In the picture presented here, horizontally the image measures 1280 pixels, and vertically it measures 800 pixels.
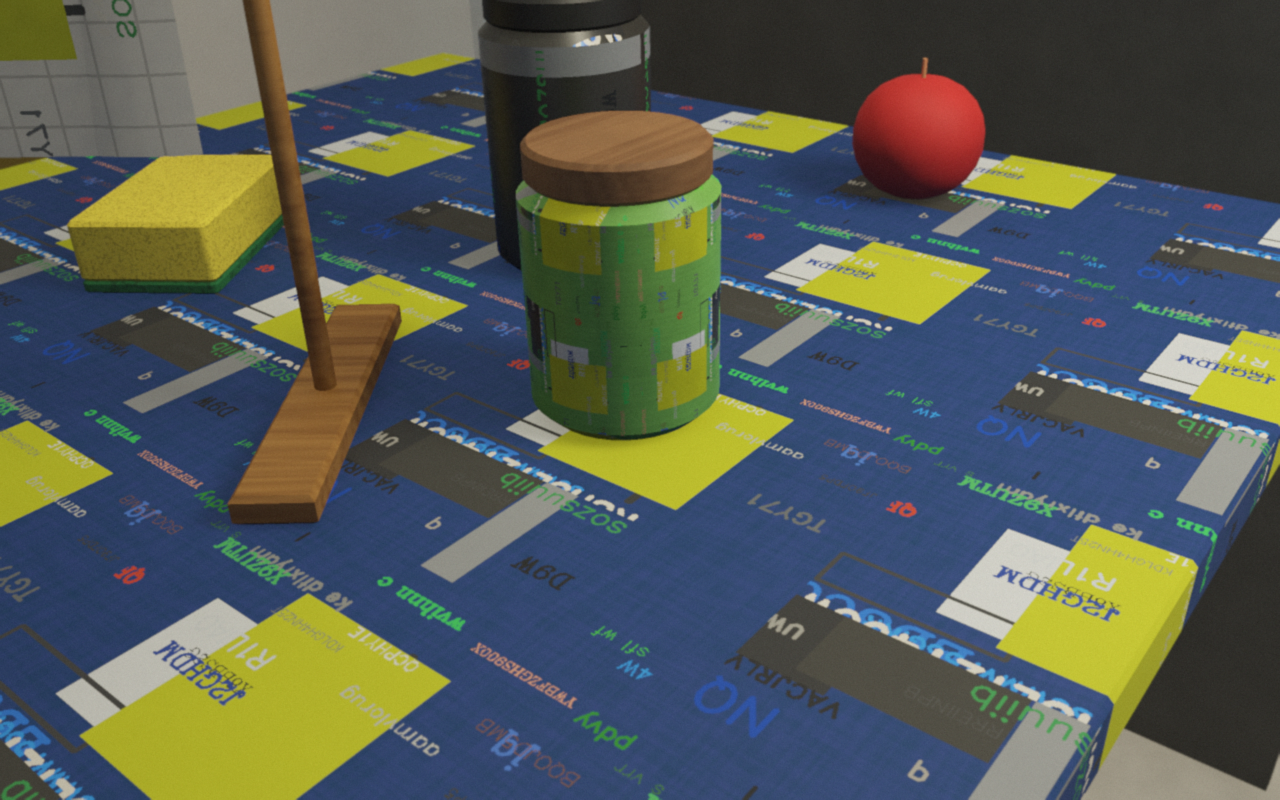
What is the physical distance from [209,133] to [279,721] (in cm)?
61.1

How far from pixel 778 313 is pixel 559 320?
152mm

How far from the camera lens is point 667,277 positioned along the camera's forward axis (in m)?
0.410

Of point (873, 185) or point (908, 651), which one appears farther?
point (873, 185)

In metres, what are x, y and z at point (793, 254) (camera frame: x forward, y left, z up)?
(0.603, -0.080, 0.076)

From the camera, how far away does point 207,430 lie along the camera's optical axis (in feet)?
1.510

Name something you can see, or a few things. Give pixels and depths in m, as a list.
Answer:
- jar (621, 271): 0.404 m

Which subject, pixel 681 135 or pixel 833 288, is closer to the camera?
pixel 681 135

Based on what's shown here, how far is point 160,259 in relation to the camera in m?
0.569

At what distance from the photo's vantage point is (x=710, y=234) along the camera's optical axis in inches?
16.46

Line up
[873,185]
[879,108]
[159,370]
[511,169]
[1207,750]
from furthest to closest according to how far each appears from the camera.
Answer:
[1207,750], [873,185], [879,108], [511,169], [159,370]

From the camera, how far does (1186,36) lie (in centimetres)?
91.1

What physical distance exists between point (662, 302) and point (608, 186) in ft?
0.154

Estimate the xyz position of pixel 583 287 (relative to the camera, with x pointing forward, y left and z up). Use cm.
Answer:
(41.0, 2.0, 4.0)

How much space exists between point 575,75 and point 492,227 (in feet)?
0.467

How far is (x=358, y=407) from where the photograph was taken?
1.500 feet

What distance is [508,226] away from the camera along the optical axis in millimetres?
576

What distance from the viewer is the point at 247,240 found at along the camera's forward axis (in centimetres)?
60.8
